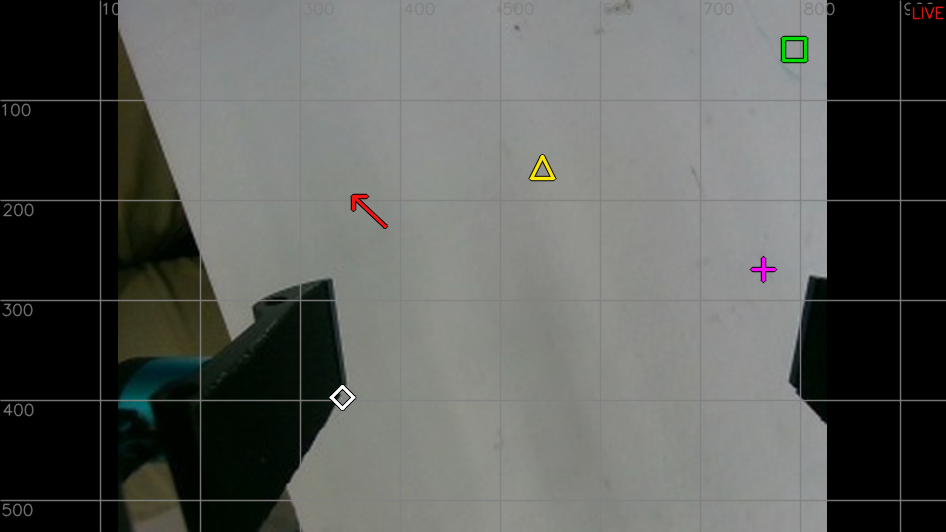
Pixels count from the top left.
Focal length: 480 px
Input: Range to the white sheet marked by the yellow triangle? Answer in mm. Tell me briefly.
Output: Maybe 234 mm.
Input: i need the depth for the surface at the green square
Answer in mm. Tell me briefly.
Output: About 227 mm.
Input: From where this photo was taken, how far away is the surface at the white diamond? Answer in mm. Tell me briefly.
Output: Approximately 234 mm.
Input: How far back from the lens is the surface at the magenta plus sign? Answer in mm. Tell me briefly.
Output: Roughly 220 mm from the viewpoint.
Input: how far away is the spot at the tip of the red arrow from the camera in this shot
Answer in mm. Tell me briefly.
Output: Looks like 242 mm.
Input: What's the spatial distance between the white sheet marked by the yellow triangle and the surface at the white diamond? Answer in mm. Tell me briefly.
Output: ~146 mm
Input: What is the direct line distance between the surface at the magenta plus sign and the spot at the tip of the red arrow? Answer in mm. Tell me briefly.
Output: 202 mm or so.
